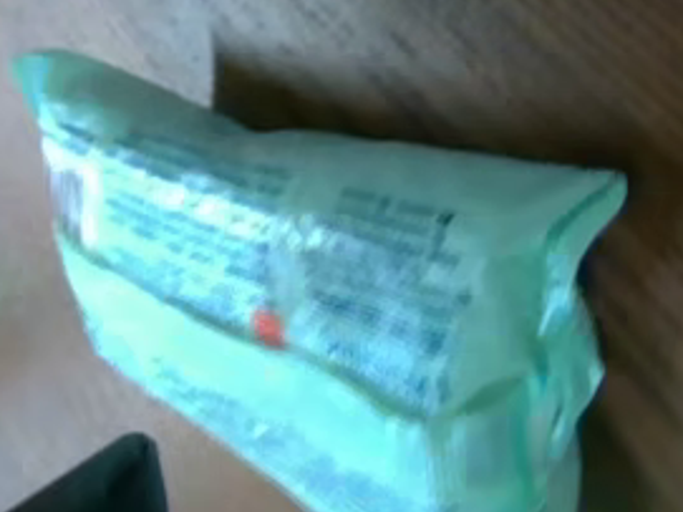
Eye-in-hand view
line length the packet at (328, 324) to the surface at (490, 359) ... 2 cm
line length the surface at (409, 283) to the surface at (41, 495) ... 4 cm
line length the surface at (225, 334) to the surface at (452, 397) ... 4 cm
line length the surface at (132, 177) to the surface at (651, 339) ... 8 cm
